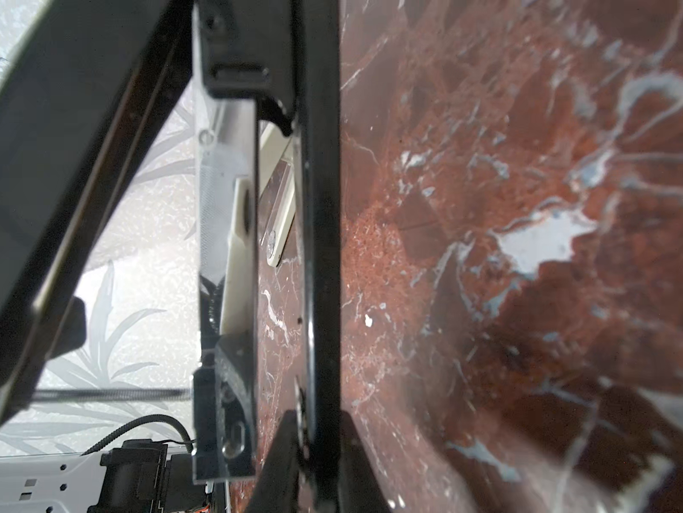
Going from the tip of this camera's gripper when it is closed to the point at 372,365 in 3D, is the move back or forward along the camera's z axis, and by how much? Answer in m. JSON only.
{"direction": "forward", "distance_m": 0.039}

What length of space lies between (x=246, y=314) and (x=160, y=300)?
673 mm

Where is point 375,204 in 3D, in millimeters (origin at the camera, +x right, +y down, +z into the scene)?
(16, -25, 152)

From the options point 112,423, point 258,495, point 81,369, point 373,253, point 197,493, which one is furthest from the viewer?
point 112,423

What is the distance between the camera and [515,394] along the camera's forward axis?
0.079 m

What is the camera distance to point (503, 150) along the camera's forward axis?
0.094 m

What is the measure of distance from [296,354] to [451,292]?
146mm

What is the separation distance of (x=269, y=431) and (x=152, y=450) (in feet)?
0.798

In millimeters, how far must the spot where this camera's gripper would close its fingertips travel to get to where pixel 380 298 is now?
60

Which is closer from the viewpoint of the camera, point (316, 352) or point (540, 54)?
point (316, 352)

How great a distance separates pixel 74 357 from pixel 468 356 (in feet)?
2.606

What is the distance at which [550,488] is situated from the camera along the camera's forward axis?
0.230ft

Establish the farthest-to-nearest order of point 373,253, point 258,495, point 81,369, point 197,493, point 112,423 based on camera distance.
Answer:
point 112,423 → point 81,369 → point 197,493 → point 373,253 → point 258,495

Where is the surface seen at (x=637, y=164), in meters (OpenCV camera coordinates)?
(0.061, -0.018, 0.067)

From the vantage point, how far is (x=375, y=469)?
0.392 ft

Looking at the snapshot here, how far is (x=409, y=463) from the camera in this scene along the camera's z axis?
10.5cm

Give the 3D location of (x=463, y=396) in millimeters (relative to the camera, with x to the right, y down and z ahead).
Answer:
(36, 40, 92)

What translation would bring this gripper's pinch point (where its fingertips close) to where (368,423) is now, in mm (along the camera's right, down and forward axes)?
(22, 18, 36)

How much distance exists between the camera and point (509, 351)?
0.082 m

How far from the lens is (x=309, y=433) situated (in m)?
0.070

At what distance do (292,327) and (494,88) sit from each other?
0.190 metres

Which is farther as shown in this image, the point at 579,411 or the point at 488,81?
the point at 488,81

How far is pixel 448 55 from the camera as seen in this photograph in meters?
0.121

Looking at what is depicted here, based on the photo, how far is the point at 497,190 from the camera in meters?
0.093

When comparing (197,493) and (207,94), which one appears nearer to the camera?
(207,94)

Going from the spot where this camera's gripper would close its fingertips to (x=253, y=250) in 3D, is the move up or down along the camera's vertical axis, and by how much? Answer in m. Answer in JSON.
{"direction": "up", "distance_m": 0.052}

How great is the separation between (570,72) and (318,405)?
101 mm
